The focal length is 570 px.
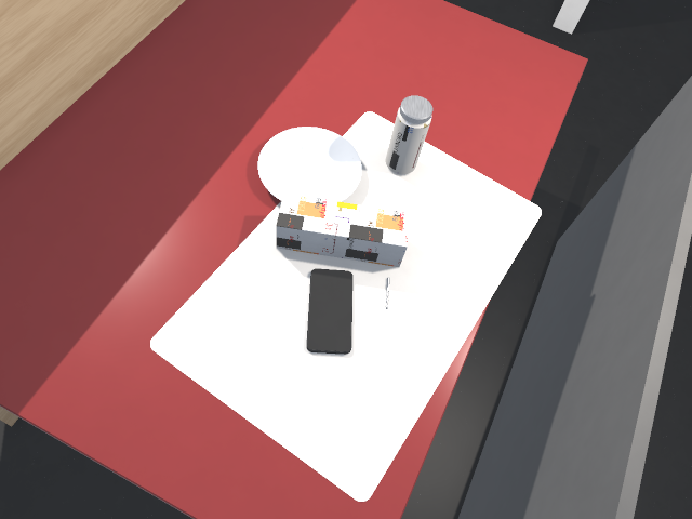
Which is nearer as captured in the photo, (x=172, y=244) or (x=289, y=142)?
(x=172, y=244)

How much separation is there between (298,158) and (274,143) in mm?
54

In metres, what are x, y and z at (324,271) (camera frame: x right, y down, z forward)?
(-0.035, 0.021, 0.963)

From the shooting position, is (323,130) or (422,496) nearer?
(323,130)

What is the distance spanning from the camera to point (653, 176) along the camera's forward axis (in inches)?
46.41

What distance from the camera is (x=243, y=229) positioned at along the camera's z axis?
3.270ft

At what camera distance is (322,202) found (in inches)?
37.67

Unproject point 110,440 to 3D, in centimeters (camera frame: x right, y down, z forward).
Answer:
(-32.9, 25.4, 80.3)

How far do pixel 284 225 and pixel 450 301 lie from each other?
12.03 inches

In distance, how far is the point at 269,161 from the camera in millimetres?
1060

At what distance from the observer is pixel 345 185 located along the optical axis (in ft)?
3.45

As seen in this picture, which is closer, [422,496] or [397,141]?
[397,141]

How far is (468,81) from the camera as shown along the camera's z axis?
1.24m

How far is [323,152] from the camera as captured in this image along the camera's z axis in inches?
43.14

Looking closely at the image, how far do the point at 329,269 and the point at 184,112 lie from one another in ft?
1.45

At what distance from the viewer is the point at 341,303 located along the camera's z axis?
0.94 m

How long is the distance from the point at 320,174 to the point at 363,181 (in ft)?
0.27
